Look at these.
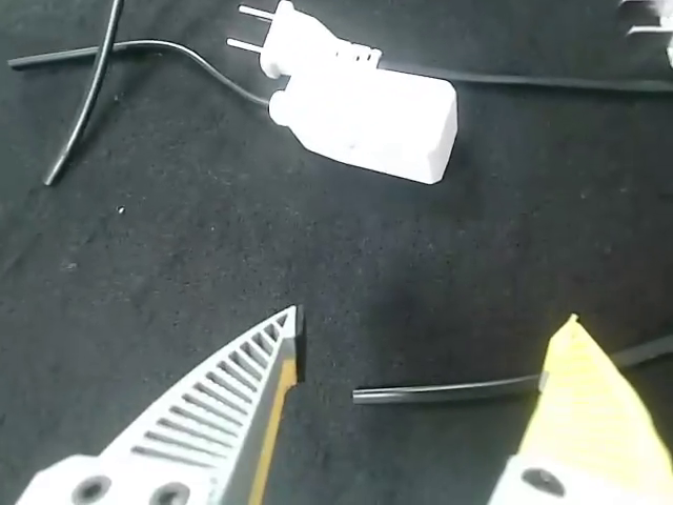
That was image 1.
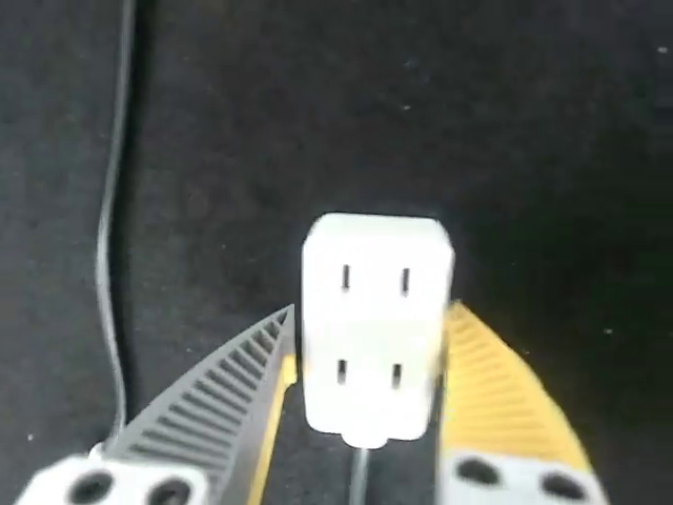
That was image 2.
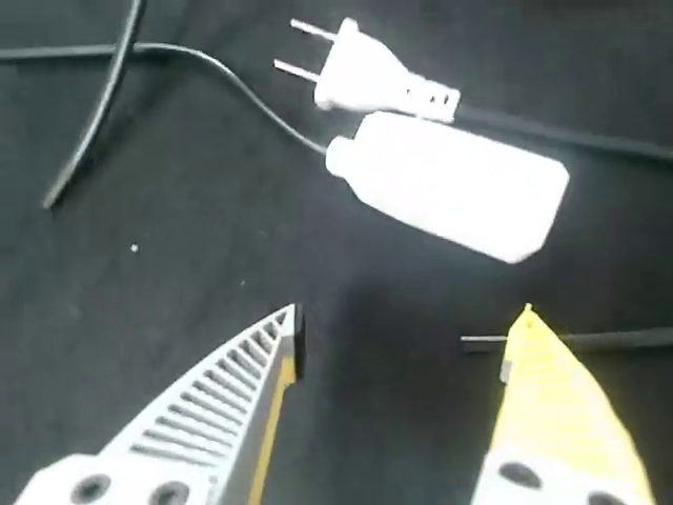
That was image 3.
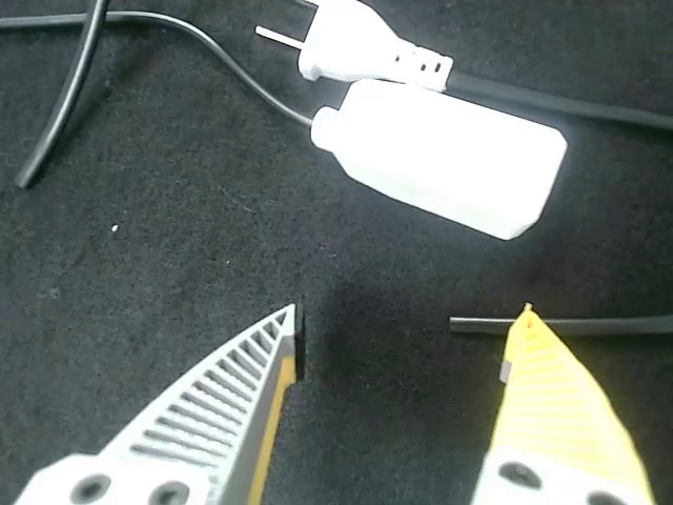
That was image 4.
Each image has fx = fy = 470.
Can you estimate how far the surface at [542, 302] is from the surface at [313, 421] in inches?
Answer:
3.2 inches.
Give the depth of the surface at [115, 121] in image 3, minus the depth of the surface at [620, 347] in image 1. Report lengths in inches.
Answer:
1.5 inches.
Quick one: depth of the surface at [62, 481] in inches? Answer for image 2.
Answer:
2.8 inches.
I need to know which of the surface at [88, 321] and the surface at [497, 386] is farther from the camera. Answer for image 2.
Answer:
The surface at [88, 321].
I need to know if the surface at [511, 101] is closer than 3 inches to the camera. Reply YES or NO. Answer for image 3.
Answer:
NO.
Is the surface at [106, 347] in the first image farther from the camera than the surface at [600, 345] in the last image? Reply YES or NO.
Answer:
YES.
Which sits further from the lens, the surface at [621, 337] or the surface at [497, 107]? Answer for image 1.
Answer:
The surface at [497, 107].
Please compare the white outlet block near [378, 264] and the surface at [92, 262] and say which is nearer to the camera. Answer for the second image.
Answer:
The white outlet block near [378, 264].
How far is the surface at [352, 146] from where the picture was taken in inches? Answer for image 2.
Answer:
5.7 inches.
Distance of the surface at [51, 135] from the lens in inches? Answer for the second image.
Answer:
6.4 inches.
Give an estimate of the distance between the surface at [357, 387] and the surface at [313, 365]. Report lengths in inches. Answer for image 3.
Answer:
0.7 inches.
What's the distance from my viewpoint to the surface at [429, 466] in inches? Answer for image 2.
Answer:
6.3 inches.
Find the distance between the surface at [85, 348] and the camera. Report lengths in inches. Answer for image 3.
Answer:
6.9 inches.
